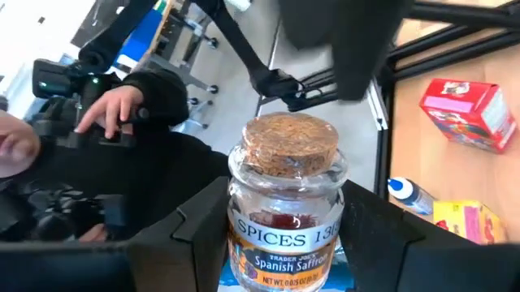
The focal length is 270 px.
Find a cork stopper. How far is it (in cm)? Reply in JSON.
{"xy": [289, 139], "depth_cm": 8.0}
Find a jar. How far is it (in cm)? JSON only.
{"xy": [288, 163], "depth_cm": 7.4}
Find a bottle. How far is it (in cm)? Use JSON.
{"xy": [407, 191], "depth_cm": 35.2}
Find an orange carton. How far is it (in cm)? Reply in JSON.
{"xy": [465, 217], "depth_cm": 26.6}
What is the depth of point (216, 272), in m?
0.082
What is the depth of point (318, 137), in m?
0.081
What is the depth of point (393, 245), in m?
0.065
